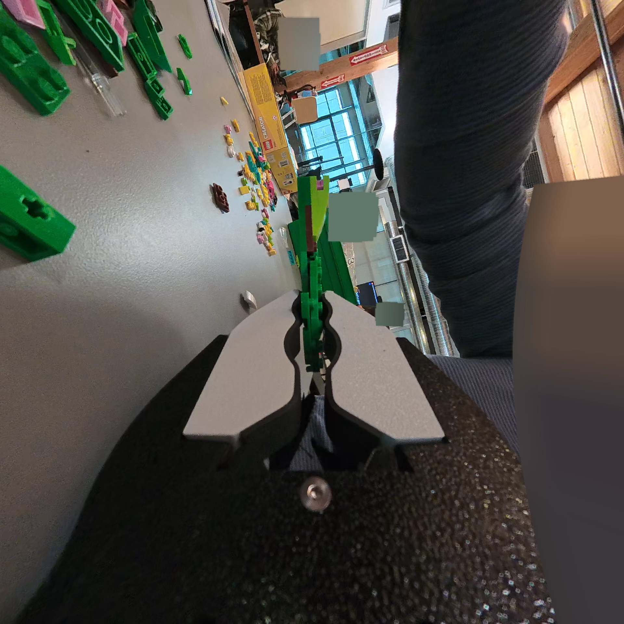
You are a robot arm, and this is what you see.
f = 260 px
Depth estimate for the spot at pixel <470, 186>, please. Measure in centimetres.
26.4 centimetres from the camera.
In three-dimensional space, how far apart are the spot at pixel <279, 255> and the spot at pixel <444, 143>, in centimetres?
My estimate is 27.6 centimetres.
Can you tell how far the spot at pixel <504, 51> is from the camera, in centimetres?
That's 17.6 centimetres.
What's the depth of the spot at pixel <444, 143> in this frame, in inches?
The depth is 9.4 inches.
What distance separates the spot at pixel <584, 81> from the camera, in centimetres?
Somewhere near 235.3 centimetres.
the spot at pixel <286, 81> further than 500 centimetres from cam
No.
